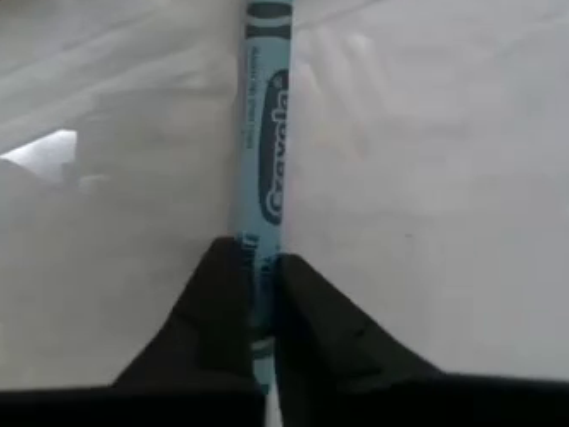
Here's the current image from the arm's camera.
Is the teal crayon seen at (263, 183) out past 7.2cm from the camera?
yes
Distance of the surface at (325, 57) from the lens? (in cm) Round it.
11cm
distance from the surface at (549, 200) to the teal crayon seen at (263, 183)? (in cm) Round it.
7cm
How far from the surface at (2, 267) is the surface at (24, 70)? (in cm) Round it.
4cm
When you look at this photo, can you tell me which of the two, the surface at (11, 72) or the surface at (549, 200), is positioned farther away from the camera that took it?
the surface at (549, 200)
what's the real distance the surface at (11, 72) to the surface at (325, 57)
(in cm) Round it.
6cm
